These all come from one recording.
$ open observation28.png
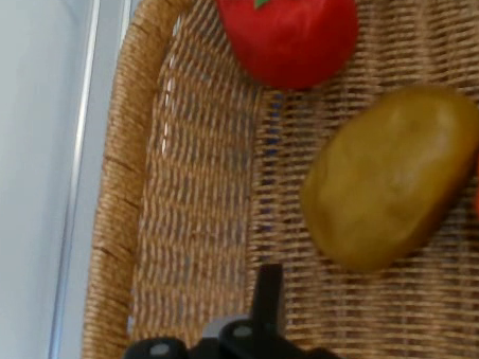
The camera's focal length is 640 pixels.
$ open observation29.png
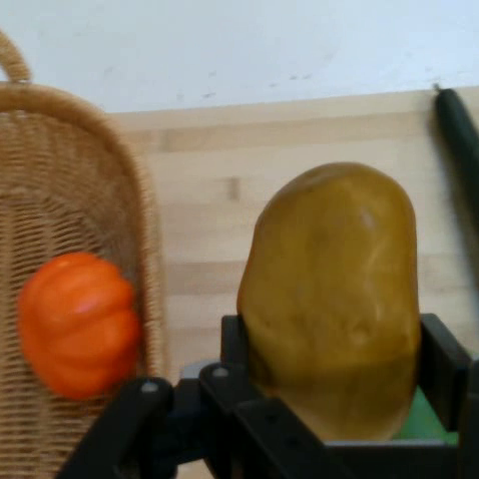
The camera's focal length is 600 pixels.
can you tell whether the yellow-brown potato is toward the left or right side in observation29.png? right
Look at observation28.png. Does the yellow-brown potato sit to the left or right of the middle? right
